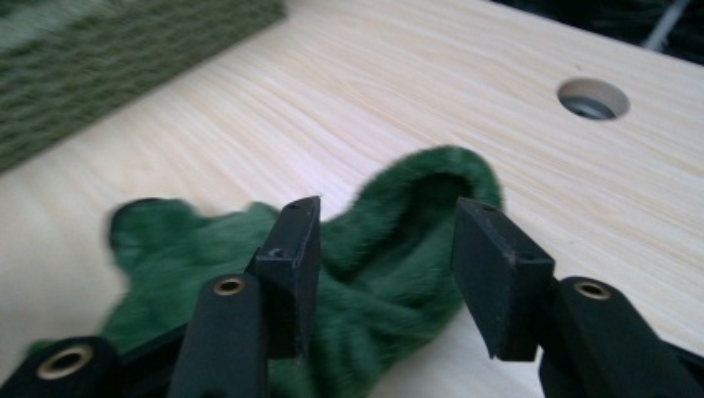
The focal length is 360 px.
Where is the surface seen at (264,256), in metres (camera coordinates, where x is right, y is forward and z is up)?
(-0.017, 0.072, -0.011)

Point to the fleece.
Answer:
(399, 206)

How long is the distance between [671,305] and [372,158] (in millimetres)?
183

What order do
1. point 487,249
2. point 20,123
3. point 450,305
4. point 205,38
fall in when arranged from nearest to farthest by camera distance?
1. point 487,249
2. point 450,305
3. point 20,123
4. point 205,38

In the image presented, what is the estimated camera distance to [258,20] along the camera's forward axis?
13.85 inches

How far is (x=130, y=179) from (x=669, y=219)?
0.35m

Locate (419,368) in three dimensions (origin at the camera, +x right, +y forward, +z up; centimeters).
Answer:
(3.3, 17.3, -8.2)

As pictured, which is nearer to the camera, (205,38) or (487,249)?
(487,249)

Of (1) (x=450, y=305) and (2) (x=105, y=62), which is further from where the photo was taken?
(2) (x=105, y=62)

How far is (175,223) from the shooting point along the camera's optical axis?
18.2cm

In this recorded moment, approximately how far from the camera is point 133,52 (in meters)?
0.29

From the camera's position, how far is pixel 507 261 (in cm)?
7.1

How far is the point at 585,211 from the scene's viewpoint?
0.706 ft

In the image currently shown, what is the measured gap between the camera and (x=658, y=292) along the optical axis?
185 mm

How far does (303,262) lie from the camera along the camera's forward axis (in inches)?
2.93

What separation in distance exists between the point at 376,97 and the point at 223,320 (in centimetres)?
25.6

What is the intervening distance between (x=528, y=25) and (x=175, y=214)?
340mm

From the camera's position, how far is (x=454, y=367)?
17.2 centimetres
